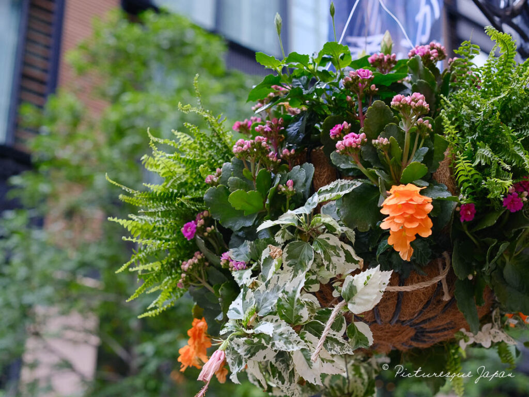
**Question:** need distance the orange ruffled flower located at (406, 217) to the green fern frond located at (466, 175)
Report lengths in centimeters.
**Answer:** 11.3 centimeters

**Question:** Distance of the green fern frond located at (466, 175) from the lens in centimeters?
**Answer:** 91.9 centimeters

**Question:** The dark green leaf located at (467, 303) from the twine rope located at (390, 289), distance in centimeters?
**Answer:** 10.4 centimeters

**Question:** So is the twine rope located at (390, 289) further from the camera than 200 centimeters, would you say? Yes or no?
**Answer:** no

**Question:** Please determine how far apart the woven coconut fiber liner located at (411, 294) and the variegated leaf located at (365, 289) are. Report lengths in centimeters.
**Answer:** 13.0 centimeters

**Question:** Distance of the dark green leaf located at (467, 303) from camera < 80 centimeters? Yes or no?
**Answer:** no

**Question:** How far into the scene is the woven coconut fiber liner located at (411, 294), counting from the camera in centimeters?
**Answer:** 97.5 centimeters

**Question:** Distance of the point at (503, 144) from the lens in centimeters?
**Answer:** 92.6 centimeters

